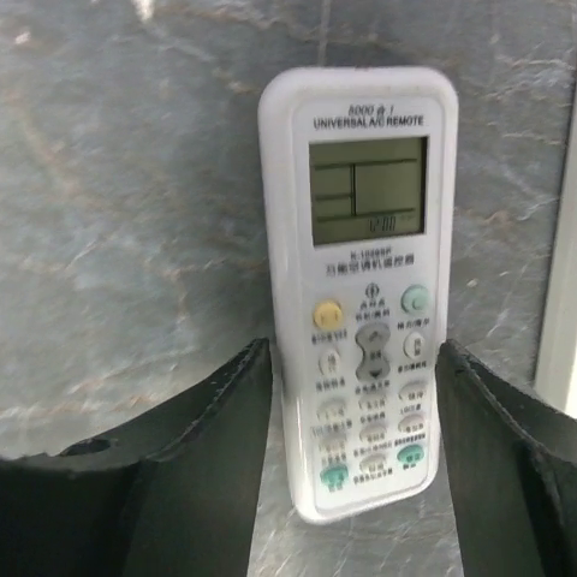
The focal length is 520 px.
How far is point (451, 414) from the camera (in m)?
0.125
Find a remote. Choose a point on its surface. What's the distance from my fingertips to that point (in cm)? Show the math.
Where the fingertips would meet: pixel (354, 348), depth ≈ 15.0 cm
Remote: pixel (357, 123), depth ≈ 12.0 cm
Ahead = object depth − fingertip depth = 12.0 − 15.0 = -3.0 cm
Right of the fingertips ≈ 0.1 cm
Down from the fingertips ≈ -5.5 cm
Straight-line distance = √(ahead² + right² + down²) = √((-3.0)² + 0.1² + (-5.5)²) = 6.3 cm
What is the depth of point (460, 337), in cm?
18.1
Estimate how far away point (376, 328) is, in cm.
14.1
